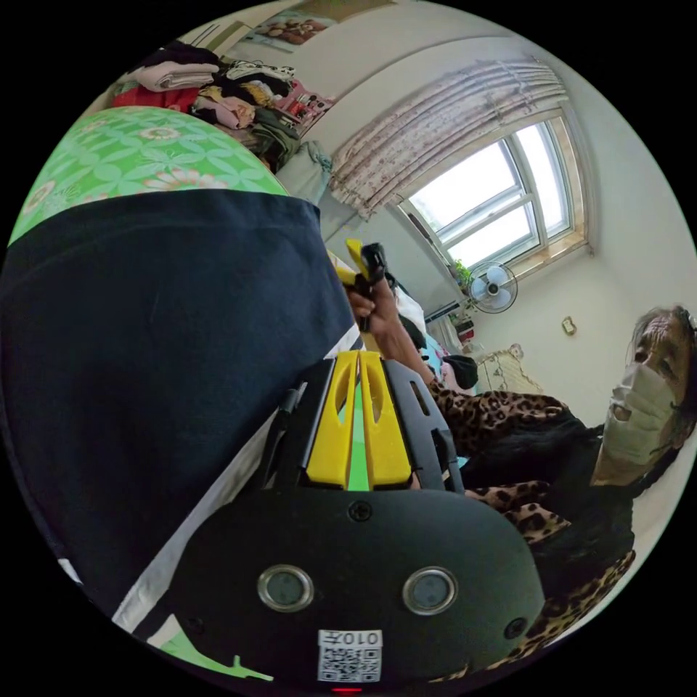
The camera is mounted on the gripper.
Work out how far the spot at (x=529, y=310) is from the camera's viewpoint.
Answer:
2.72 meters
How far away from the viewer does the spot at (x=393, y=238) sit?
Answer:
2.25 meters
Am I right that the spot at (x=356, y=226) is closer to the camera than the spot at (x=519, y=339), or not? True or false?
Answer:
True
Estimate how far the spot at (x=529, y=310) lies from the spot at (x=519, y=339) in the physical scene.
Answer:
0.58 meters
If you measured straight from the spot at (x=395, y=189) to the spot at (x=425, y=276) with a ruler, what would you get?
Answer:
1.39 meters
